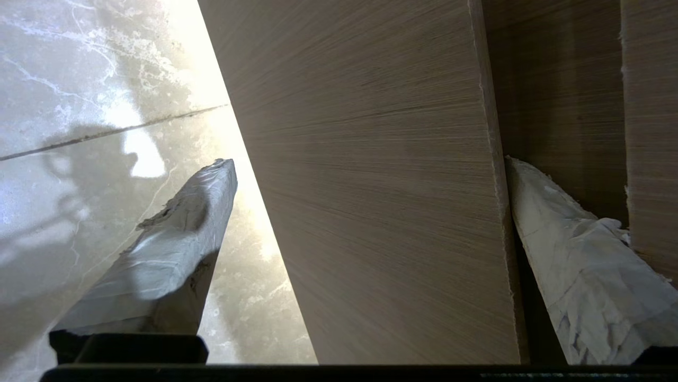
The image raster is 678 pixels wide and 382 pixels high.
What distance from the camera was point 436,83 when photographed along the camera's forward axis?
0.11 m

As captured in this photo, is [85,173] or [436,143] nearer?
[436,143]

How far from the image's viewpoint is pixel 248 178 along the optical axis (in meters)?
0.50

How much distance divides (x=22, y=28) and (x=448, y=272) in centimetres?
47.3

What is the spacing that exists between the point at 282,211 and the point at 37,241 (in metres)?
0.29

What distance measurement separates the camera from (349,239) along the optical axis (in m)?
0.21

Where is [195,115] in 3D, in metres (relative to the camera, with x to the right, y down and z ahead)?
(-0.187, -0.097, 0.440)

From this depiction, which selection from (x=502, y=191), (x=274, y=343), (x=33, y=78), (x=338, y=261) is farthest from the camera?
(x=274, y=343)

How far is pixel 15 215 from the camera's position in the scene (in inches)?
14.26

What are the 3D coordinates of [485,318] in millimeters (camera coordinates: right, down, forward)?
(57, 50, 134)

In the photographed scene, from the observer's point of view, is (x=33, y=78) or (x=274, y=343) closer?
(x=33, y=78)

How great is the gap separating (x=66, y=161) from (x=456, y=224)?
0.43 m

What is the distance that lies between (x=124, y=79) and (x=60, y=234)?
0.19 metres

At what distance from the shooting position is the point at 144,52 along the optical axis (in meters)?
0.41

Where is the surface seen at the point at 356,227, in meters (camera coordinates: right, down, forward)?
(0.009, 0.021, 0.193)

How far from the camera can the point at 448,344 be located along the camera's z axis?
162mm

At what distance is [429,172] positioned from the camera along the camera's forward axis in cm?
13.0

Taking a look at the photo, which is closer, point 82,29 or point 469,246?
point 469,246

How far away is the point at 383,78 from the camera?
0.431 ft

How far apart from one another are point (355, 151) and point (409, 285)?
0.236 feet

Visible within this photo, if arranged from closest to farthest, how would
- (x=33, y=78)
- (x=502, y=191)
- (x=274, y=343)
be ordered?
1. (x=502, y=191)
2. (x=33, y=78)
3. (x=274, y=343)

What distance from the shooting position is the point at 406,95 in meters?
0.12

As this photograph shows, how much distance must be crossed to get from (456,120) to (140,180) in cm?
41.5
